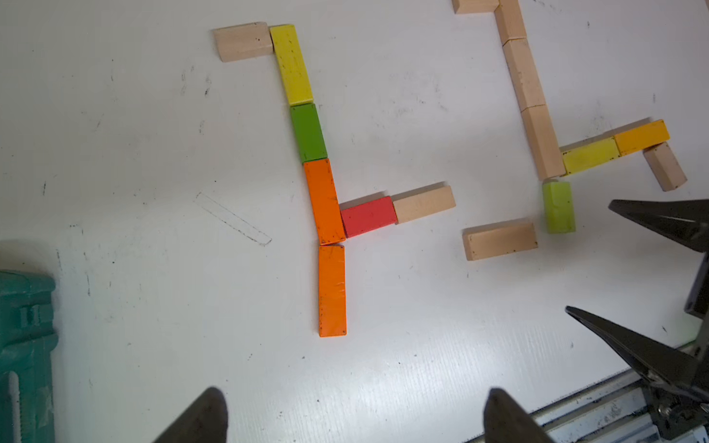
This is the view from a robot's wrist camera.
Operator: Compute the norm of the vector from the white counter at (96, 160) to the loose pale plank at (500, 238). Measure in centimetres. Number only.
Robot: 44.6
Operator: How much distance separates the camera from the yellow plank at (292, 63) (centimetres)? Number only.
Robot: 37.1
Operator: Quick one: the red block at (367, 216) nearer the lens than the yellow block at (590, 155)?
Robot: yes
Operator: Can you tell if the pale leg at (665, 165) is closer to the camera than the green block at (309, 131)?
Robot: no
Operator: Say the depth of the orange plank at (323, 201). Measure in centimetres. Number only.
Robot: 35.3
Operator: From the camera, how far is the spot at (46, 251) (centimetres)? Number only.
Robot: 31.3
